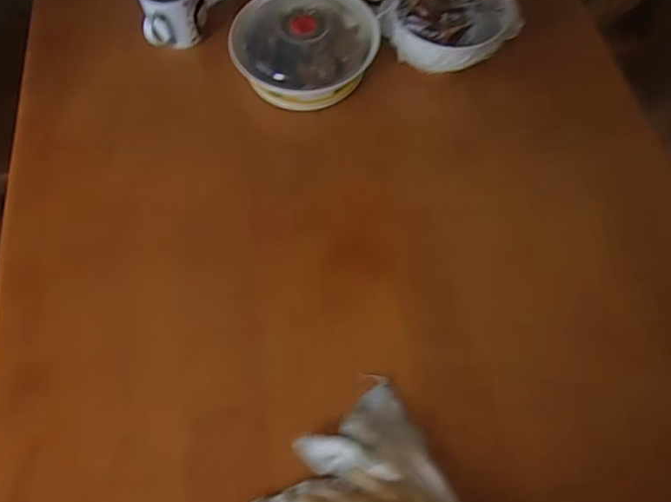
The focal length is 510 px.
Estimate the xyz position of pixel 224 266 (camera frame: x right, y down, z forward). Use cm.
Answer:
(-12.6, 1.7, 58.2)

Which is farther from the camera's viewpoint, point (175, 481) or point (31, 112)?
point (31, 112)

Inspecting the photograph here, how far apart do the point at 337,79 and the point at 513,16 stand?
0.23 meters

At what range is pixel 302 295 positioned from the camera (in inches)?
22.45

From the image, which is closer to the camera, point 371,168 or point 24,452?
point 24,452

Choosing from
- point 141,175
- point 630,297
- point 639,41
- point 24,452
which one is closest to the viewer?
point 24,452

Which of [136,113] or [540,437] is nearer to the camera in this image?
[540,437]

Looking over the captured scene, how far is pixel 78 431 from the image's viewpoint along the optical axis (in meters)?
0.50

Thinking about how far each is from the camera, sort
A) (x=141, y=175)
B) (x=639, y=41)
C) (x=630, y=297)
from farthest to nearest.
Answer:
(x=639, y=41) → (x=141, y=175) → (x=630, y=297)

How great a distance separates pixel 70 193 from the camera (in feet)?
2.00

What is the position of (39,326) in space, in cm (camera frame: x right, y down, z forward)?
(-30.7, 7.9, 53.6)

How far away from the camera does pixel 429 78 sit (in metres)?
0.68

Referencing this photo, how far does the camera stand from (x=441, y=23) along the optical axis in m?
0.63

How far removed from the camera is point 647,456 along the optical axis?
493 mm

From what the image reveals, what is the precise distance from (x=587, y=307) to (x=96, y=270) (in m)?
0.54

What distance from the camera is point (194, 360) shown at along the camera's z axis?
540 millimetres

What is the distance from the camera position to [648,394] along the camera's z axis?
1.681 feet

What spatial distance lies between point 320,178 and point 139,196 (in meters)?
0.22

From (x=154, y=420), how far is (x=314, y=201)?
0.984 ft

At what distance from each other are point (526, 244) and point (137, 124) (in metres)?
0.52

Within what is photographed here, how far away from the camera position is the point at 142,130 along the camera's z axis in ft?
2.22

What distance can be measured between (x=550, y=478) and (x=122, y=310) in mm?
466

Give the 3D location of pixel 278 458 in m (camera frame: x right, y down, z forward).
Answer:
(-0.056, 0.203, 0.502)
